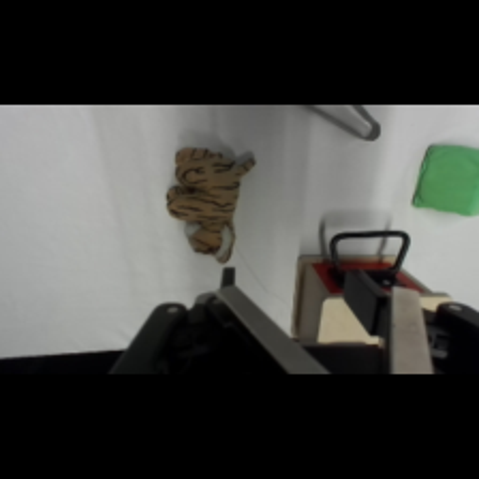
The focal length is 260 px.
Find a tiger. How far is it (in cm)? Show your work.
Position in the image: (206, 197)
Edges: (167, 191), (233, 207)
Size in the image = √((233 - 167)² + (207 - 191)²) = 68 px
Actual size ≈ 8.2 cm
Distance = focal length · actual size / size in the image = 260 · 8.2 / 68 = 31.4 cm
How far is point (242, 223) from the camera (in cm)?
36.0
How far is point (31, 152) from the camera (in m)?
0.315
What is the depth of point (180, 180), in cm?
26.5
